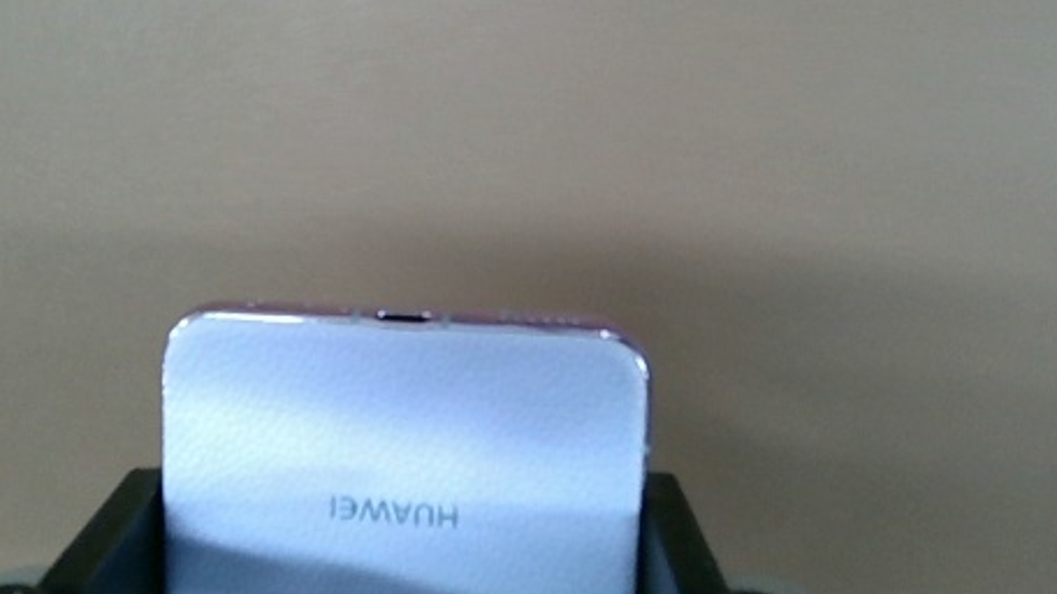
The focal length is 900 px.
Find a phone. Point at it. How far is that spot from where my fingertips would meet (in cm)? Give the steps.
Where the fingertips would meet: at (410, 506), depth ≈ 16.4 cm
Phone: at (404, 490), depth ≈ 13.6 cm
Ahead = object depth - fingertip depth = 13.6 - 16.4 = -2.8 cm
Right of the fingertips ≈ 0.1 cm
Down from the fingertips ≈ -1.3 cm
Distance = √(ahead² + right² + down²) = √((-2.8)² + 0.1² + (-1.3)²) = 3.1 cm
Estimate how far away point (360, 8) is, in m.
0.239
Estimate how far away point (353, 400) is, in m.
0.136
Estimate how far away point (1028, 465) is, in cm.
24.7
